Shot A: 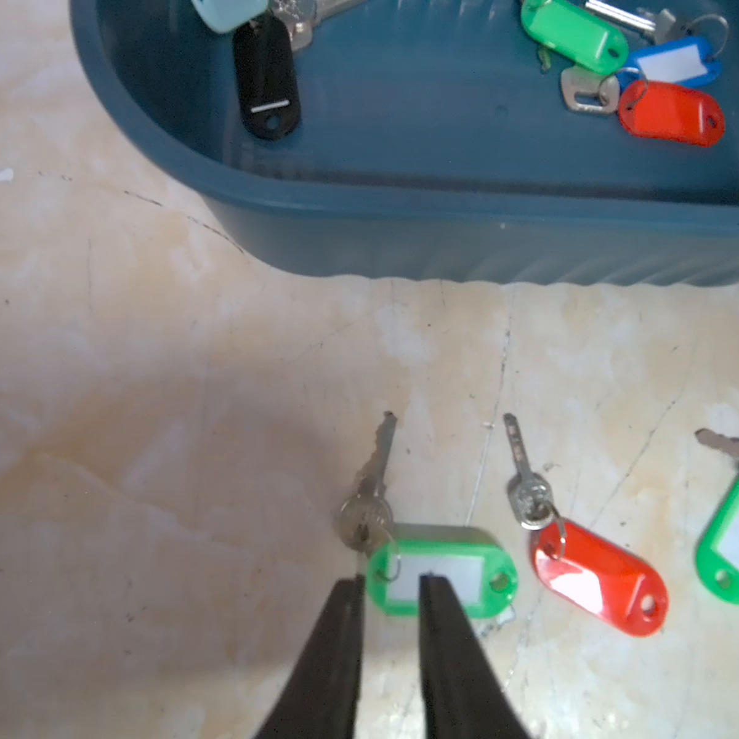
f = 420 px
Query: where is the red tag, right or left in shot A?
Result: right
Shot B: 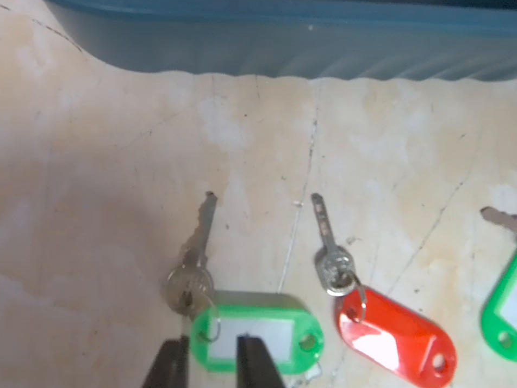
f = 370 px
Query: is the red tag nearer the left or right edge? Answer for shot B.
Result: right
